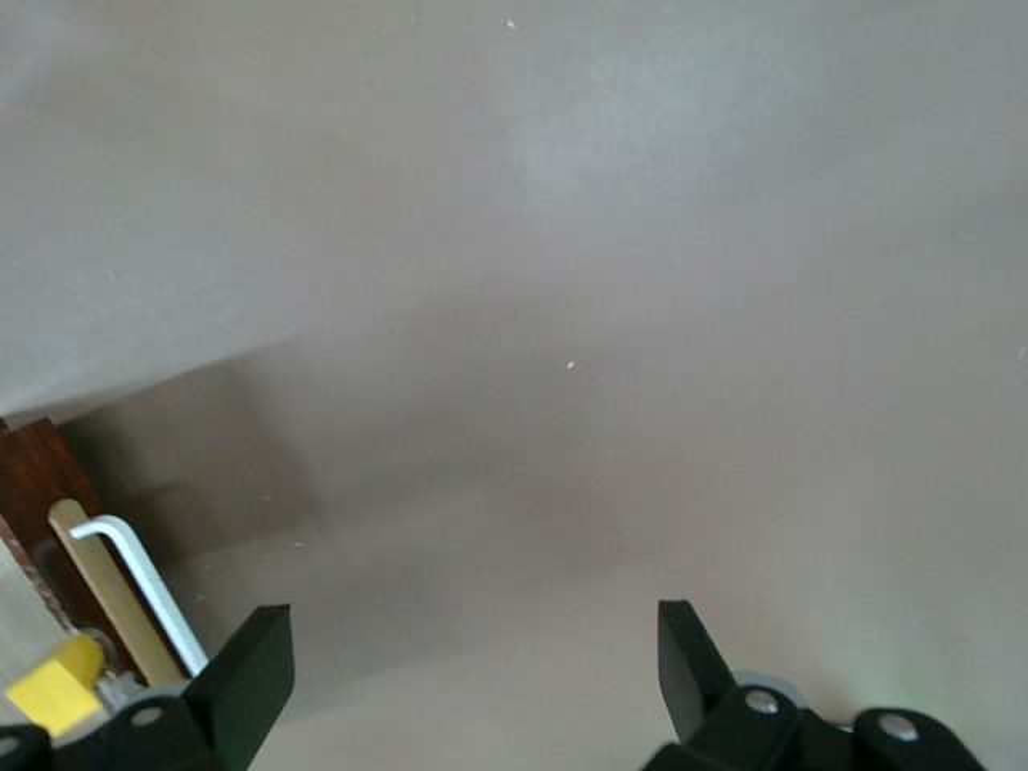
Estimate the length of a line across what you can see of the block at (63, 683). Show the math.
True size ≈ 5.3 cm
Edge pixels: (44, 661), (91, 716)
Apparent size = √((91 − 44)² + (716 − 661)²) = 72 px
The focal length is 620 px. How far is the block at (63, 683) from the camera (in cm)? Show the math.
Distance = focal length × true size ÷ apparent size = 620 × 5.3 ÷ 72 = 45.6 cm
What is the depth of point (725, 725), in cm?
10.0
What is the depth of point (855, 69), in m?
0.474
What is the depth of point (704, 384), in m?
0.545
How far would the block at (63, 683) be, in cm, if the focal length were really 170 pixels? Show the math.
Distance = focal length × true size ÷ apparent size = 170 × 5.3 ÷ 72 = 12.5 cm
